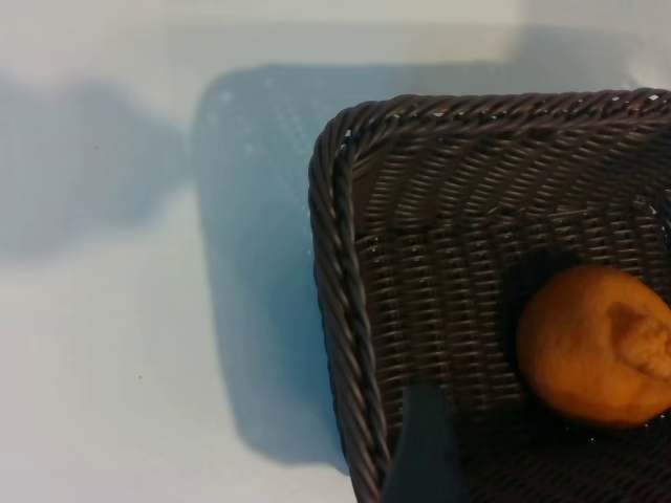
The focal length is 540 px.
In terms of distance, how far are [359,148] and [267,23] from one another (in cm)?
12.8

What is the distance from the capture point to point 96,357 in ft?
0.861

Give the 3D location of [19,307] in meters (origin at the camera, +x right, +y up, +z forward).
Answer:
(-0.151, -0.033, 0.256)

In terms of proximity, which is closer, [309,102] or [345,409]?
[345,409]

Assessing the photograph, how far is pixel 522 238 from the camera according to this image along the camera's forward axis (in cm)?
31.1

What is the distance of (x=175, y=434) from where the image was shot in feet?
0.880

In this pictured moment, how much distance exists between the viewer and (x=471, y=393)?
296mm

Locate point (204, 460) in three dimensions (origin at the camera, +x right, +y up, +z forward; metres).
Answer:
(-0.068, -0.111, 0.270)

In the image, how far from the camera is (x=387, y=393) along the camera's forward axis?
285 millimetres

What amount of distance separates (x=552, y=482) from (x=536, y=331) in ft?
0.241

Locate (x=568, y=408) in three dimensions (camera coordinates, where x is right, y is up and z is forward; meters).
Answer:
(0.117, -0.088, 0.281)

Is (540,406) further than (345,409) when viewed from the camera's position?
Yes

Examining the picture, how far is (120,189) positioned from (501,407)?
23.3 cm

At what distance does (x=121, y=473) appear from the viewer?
259 mm

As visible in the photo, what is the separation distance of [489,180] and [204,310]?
16.1cm

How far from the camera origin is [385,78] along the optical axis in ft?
1.047

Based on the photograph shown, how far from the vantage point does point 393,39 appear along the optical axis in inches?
12.72

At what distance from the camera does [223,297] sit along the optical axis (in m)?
0.282

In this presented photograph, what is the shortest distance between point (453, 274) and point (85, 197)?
19.5 centimetres

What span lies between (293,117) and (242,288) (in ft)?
0.323
